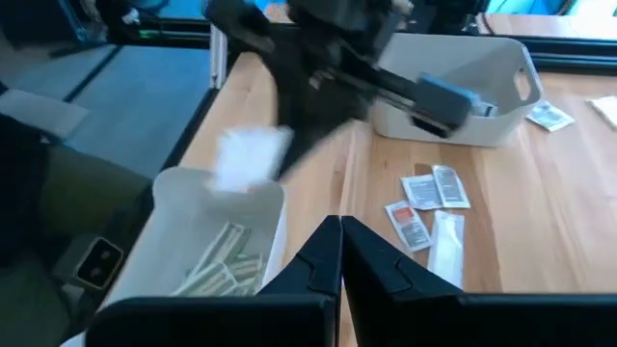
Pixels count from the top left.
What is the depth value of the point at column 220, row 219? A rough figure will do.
368 mm

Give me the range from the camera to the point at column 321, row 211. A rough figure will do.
376 mm

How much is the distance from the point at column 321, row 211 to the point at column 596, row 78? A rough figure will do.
494 mm

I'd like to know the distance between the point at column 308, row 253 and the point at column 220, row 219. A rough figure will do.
314 mm

